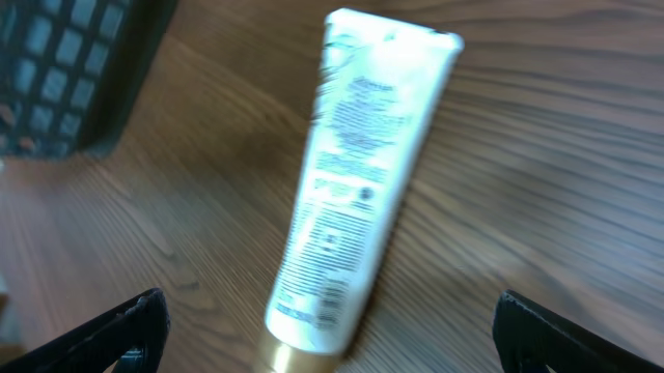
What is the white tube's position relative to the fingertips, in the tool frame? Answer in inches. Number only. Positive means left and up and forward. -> (-1.3, +2.3, +5.1)
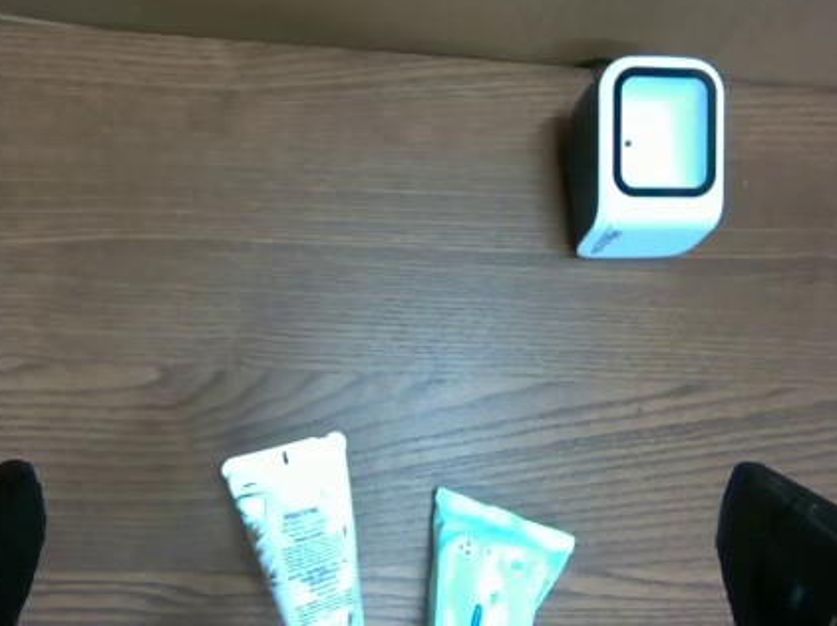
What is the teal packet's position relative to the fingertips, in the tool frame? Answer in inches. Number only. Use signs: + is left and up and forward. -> (-3.2, -9.9, +7.9)
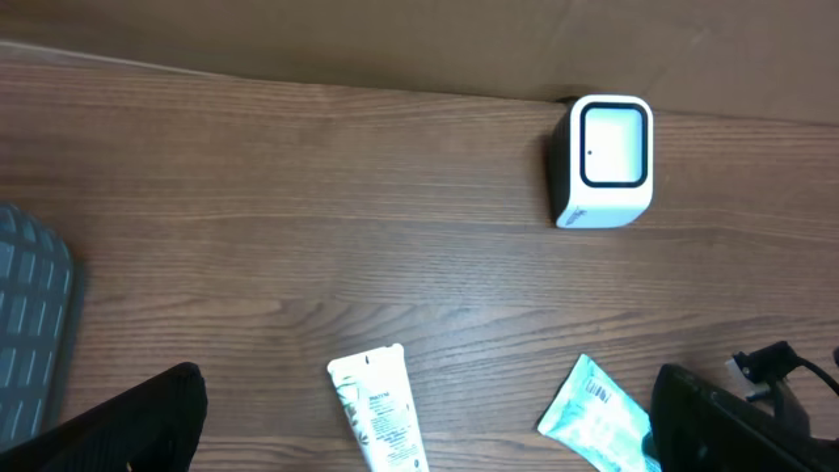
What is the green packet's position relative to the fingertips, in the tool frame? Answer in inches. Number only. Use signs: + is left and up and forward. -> (-6.7, -10.6, +8.8)
